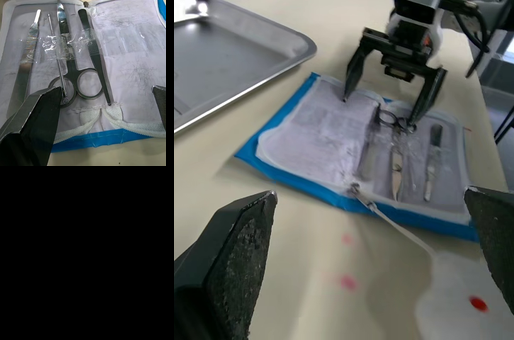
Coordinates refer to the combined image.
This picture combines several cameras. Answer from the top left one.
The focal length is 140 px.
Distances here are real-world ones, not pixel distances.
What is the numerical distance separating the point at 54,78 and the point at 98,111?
0.045 meters

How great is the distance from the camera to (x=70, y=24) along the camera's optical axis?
0.138 metres

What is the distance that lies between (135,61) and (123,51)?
0.048 ft

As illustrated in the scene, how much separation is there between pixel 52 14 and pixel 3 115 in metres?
0.110

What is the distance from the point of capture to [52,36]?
13.1 cm

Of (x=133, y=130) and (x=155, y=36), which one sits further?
(x=155, y=36)

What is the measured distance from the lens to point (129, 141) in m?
0.087

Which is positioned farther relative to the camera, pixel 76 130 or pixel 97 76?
pixel 97 76

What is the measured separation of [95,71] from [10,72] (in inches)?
2.77

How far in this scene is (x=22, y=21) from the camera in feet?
0.470

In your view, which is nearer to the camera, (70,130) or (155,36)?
(70,130)

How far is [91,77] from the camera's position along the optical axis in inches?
4.52

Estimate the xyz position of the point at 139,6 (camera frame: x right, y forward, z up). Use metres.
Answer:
(0.062, 0.143, 0.085)

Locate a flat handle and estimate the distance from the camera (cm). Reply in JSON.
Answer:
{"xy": [28, 55], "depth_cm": 12.3}

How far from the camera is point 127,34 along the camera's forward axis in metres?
0.129

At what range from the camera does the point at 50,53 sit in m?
0.121

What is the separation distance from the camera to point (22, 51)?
0.415 ft

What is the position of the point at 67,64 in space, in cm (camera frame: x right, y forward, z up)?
(-1.2, 11.6, 1.6)
